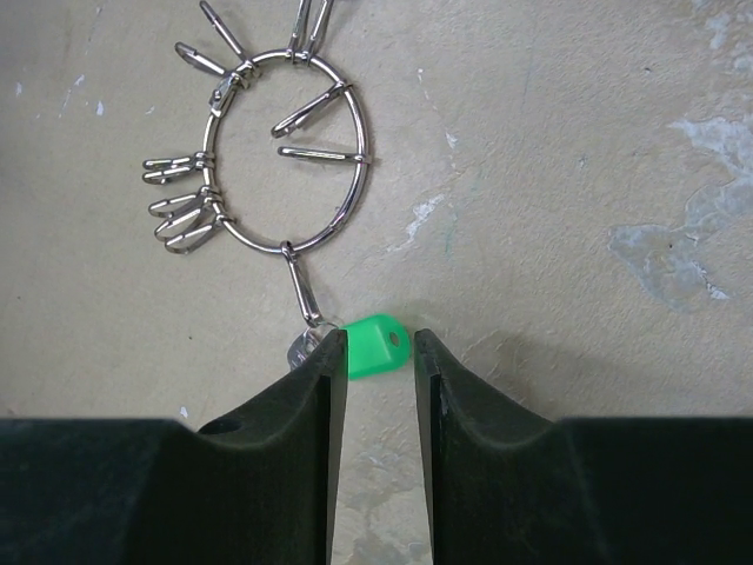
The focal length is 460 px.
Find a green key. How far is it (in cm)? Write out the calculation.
Position in the image: (378, 338)
Endpoints: (369, 317), (382, 371)
Size in pixels = √((382 − 369)² + (371 − 317)²) = 56 px
Real size ≈ 2.0 cm
Depth = focal length × real size / size in pixels = 460 × 2.0 / 56 = 16.4 cm
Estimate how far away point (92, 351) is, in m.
0.266
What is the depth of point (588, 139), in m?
0.149
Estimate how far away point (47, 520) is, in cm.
3.0
